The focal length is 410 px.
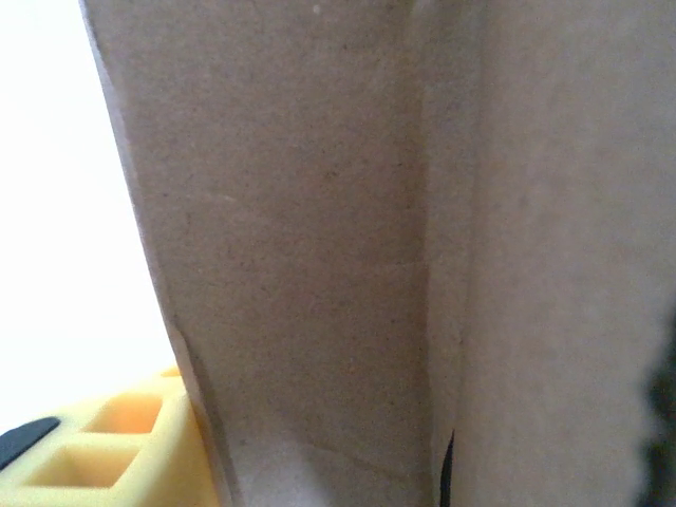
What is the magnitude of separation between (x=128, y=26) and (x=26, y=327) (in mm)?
248

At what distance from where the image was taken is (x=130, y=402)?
2.70 inches

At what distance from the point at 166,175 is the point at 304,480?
0.060m

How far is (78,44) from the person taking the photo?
237mm

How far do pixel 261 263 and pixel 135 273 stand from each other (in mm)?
248

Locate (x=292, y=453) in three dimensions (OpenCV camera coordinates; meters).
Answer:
(-0.008, 0.037, 0.075)

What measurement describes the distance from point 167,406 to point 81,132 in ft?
0.772

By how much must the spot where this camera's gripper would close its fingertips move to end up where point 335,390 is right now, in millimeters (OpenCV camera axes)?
(-1, -5, -23)

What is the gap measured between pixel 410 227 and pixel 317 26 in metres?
0.030

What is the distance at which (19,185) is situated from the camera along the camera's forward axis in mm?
224

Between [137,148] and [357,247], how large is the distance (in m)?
0.035

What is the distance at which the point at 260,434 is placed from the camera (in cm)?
7.4

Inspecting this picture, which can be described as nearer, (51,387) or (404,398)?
(404,398)

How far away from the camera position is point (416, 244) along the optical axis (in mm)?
63

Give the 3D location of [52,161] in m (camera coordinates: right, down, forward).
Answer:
(-0.163, -0.052, 0.234)

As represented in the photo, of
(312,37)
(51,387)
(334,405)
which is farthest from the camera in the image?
(51,387)

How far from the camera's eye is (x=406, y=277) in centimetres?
6.5

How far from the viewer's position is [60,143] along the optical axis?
23.6 cm

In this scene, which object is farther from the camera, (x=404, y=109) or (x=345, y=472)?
(x=345, y=472)

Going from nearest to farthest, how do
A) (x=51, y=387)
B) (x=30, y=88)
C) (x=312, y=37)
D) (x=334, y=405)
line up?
(x=312, y=37)
(x=334, y=405)
(x=30, y=88)
(x=51, y=387)

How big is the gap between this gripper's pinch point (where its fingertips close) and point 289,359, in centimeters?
2.9

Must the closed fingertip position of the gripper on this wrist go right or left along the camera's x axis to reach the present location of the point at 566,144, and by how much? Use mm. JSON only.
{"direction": "right", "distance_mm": 23}

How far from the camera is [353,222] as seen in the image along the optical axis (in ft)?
0.203

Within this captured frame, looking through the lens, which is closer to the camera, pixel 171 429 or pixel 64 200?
pixel 171 429

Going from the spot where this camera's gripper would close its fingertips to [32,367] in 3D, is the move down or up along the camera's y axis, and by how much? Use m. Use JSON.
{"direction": "down", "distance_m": 0.038}

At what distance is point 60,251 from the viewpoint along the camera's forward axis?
0.797ft

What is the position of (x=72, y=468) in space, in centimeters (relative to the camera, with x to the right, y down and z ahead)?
(-3.5, 2.8, 5.4)
